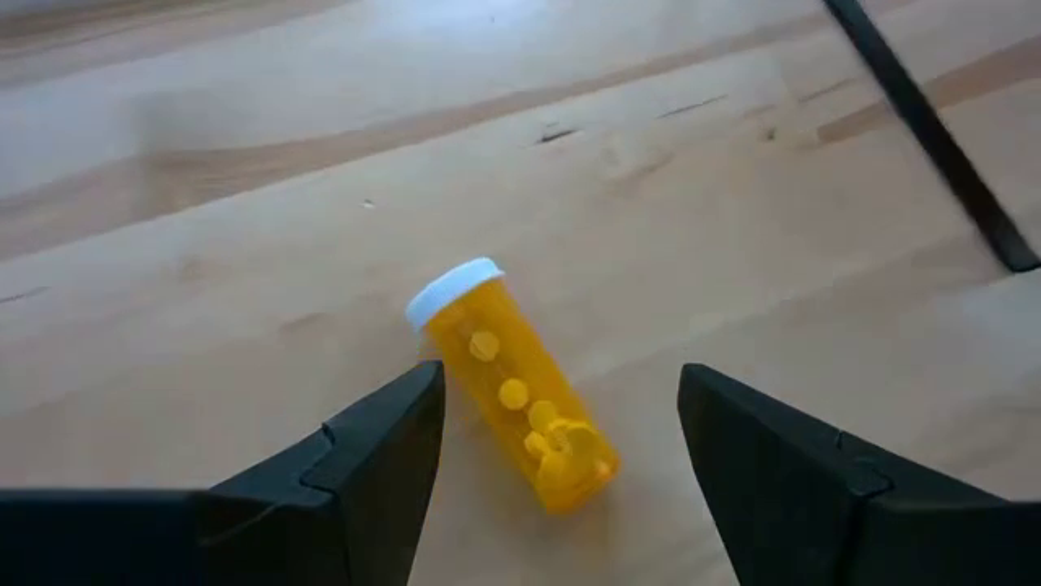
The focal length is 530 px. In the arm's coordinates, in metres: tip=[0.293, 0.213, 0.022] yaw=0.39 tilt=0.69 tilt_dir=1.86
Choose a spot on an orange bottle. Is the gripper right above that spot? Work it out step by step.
Orange bottle: at (513, 391)
Going straight down, the gripper lands at: (559, 402)
Gap right in the picture ≈ -0.012 m
Gap up in the picture ≈ 0.003 m
Picture right, in the arm's axes = (cos(yaw), sin(yaw)) = (cos(0.39), sin(0.39)) = (0.925, 0.380)
Picture up, in the arm's axes = (-sin(yaw), cos(yaw)) = (-0.380, 0.925)
Move = gap right * picture right + gap up * picture up = -0.012 * (0.925, 0.380) + 0.003 * (-0.380, 0.925) = (-0.012, -0.002) m
Target = tip + move = (0.293, 0.213) + (-0.012, -0.002) = (0.281, 0.211) m
Distance to move = sqrt((-0.012)^2 + (-0.002)^2) = 0.012 m
Lined up (within 0.02 m)? 0.012 < 0.02, so yes
